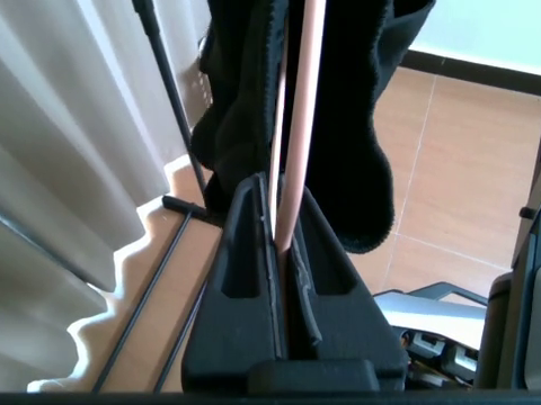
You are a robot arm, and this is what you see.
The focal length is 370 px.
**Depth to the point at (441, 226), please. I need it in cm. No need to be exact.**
121 centimeters

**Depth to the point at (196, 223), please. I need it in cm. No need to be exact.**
125 centimeters

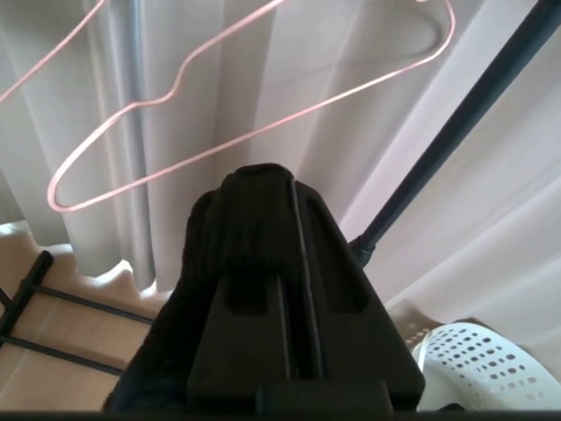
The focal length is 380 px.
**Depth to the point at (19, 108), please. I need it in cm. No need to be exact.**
67 centimeters

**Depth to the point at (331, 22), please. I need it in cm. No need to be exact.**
45 centimeters

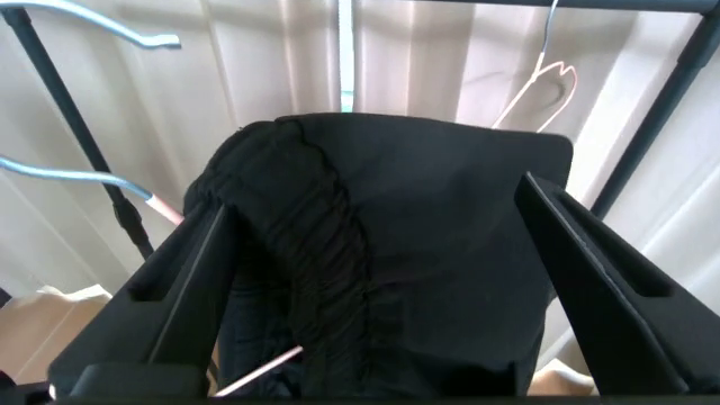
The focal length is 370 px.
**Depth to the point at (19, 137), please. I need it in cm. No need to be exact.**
70 centimeters

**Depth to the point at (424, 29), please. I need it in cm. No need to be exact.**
51 centimeters

